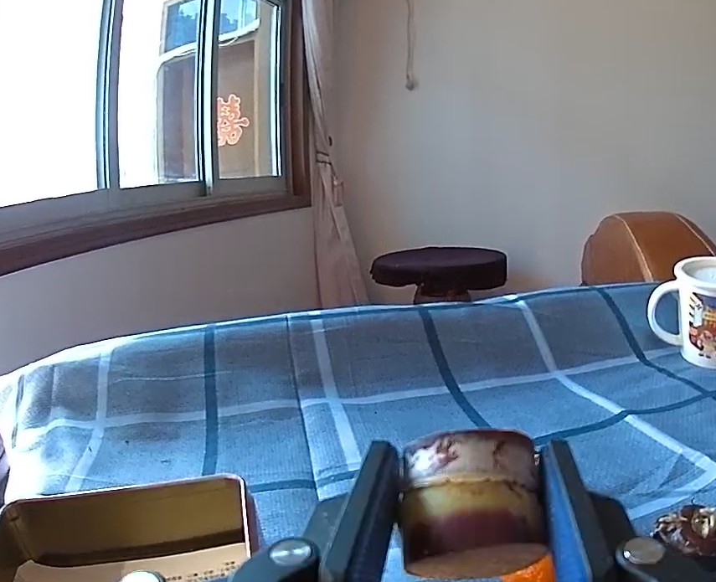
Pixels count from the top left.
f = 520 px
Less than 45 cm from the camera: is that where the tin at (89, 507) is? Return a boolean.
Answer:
True
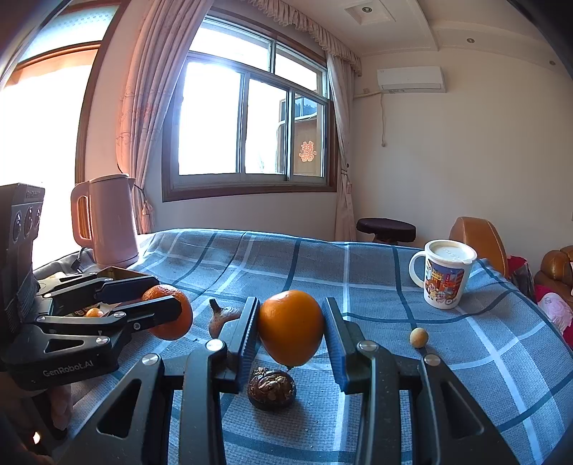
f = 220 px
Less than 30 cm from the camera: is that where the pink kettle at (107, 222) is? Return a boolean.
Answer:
False
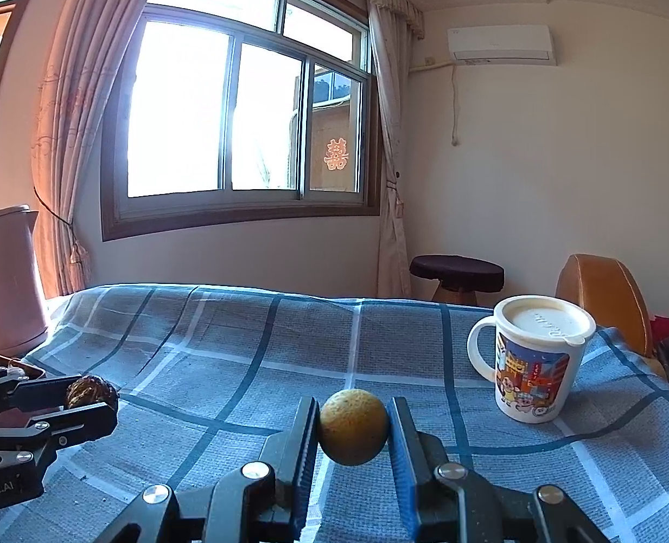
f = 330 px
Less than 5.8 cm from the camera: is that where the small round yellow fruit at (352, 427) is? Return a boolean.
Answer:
False
